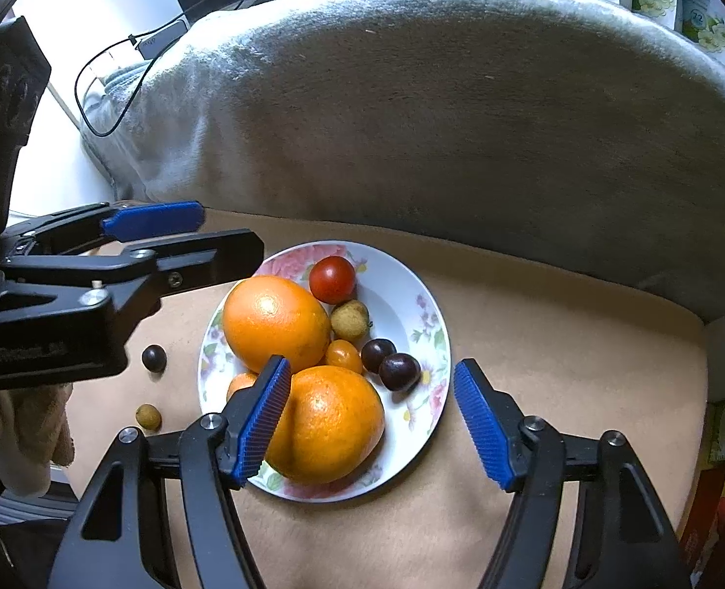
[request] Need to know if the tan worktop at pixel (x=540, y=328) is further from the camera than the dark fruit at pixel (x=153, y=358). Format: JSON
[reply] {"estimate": false}
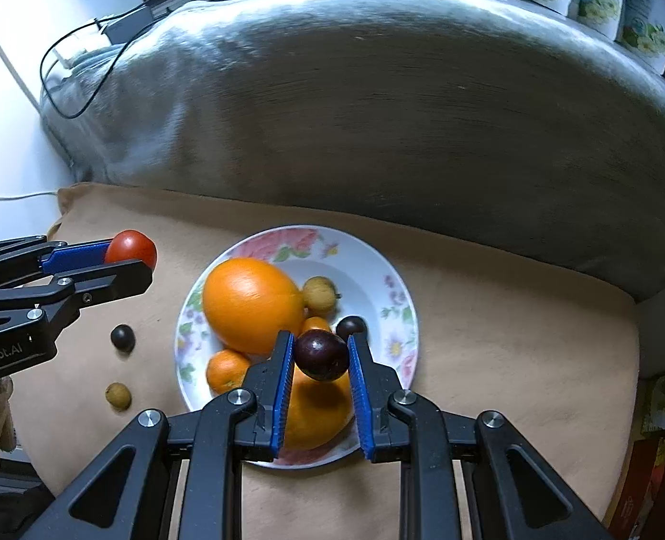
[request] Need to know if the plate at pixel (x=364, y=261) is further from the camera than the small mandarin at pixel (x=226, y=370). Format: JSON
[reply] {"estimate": true}
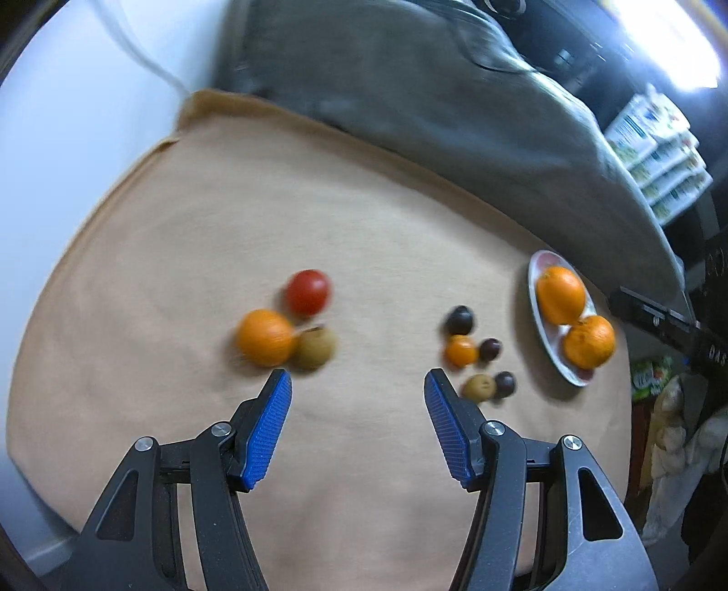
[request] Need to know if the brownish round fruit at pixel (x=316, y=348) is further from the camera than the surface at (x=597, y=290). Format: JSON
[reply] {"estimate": false}
